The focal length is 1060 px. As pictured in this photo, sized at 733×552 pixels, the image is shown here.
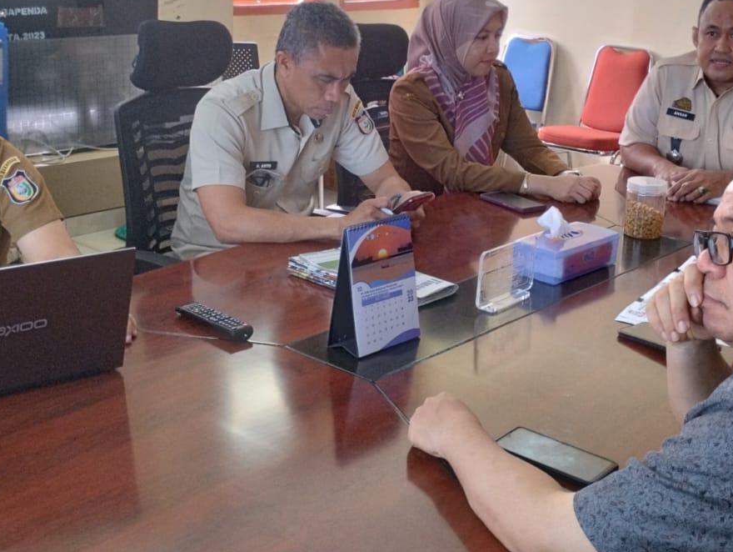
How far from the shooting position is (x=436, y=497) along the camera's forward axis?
1.34 metres

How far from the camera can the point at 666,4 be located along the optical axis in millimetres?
5035

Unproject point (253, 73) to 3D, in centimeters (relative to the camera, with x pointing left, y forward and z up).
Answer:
(28, 258, 49)

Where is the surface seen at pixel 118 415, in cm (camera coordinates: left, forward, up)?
(34, 152, -19)

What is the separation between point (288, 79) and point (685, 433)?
168cm

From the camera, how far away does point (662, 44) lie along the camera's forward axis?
512cm

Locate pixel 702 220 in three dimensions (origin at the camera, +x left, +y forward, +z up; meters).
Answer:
(-0.88, 2.71, 0.14)

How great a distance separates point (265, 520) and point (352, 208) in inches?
63.4

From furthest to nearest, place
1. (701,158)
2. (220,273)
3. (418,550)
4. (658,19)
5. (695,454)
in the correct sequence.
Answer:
(658,19)
(701,158)
(220,273)
(418,550)
(695,454)

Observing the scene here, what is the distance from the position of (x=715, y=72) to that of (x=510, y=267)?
1.34 metres

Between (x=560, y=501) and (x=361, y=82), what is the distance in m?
2.50

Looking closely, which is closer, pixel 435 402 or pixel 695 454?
pixel 695 454

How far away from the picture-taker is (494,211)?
2.70 meters

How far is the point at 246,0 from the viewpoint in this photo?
532 centimetres

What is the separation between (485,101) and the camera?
3227mm

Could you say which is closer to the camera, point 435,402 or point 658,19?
point 435,402

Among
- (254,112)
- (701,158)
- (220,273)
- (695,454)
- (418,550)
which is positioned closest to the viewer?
(695,454)

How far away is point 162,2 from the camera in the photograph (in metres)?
4.70

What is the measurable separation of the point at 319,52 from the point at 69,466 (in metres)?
1.32

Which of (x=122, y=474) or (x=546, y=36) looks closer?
(x=122, y=474)

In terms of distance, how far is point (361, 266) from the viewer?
170 centimetres

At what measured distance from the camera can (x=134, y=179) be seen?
2.60 meters

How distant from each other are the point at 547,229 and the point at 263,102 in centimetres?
78
